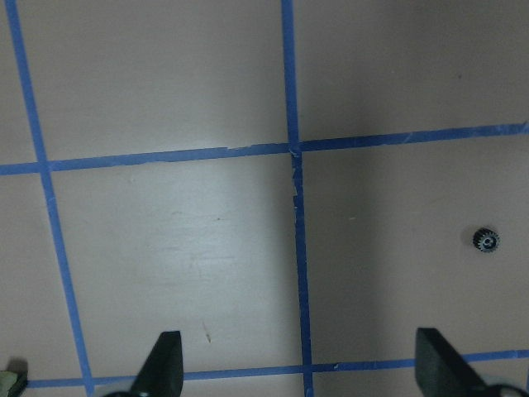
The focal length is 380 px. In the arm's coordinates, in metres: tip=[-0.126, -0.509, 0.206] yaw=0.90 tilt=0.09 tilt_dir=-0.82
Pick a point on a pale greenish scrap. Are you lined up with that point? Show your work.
Pale greenish scrap: at (9, 380)
Spot straight below the gripper: (283, 213)
Offset right in the image ≈ -0.288 m
Offset up in the image ≈ -0.169 m
Image right, in the arm's axes = (cos(yaw), sin(yaw)) = (cos(0.90), sin(0.90)) = (0.622, 0.783)
Image up, in the arm's axes = (-sin(yaw), cos(yaw)) = (-0.783, 0.622)
Move = offset right × image right + offset up × image up = -0.288 × (0.622, 0.783) + (-0.169) × (-0.783, 0.622) = (-0.047, -0.331) m
Goal = tip + move = (-0.126, -0.509) + (-0.047, -0.331) = (-0.173, -0.840) m
Length of the move = √((-0.047)² + (-0.331)²) = 0.334 m
Lined up (within 0.02 m)? 0.334 ≥ 0.02, so no
